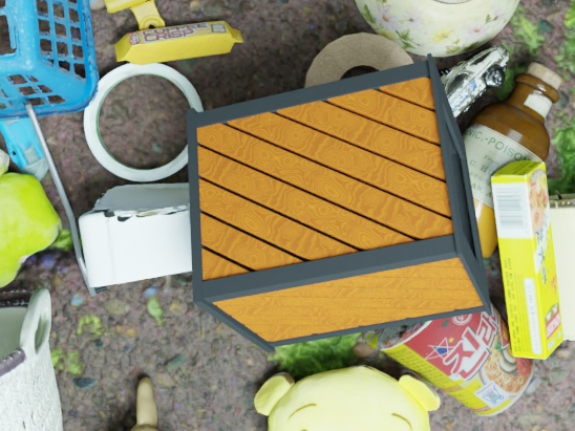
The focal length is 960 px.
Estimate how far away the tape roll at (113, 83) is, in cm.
76.2
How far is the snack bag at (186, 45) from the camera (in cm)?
75.1
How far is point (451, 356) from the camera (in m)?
0.720
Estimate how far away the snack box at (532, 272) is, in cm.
73.1
